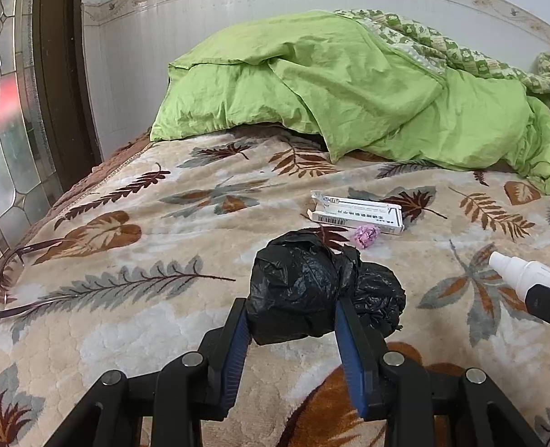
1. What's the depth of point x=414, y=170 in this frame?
Approx. 48.3 cm.
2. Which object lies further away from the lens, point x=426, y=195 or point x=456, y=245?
Point x=426, y=195.
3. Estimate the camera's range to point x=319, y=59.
Approx. 48.2 cm.
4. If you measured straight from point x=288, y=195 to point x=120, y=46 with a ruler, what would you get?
Approx. 92.7 cm.
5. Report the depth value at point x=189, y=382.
Approx. 6.7 cm.
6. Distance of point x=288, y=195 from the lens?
Approx. 39.4 cm.
